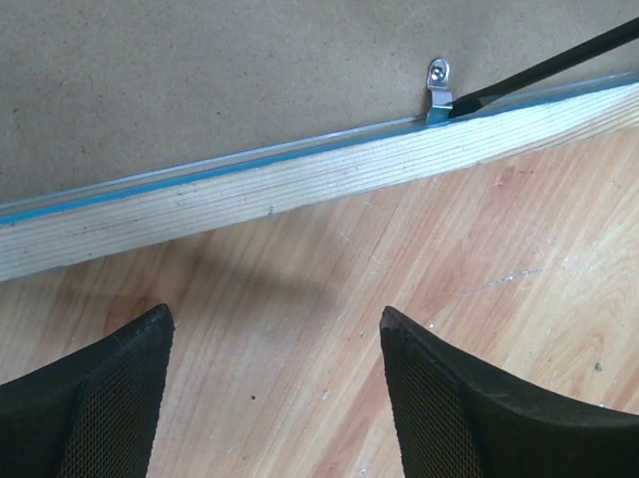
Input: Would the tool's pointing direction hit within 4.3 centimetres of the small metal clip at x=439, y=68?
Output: no
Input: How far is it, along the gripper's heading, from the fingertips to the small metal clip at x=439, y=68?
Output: 61 millimetres ahead.
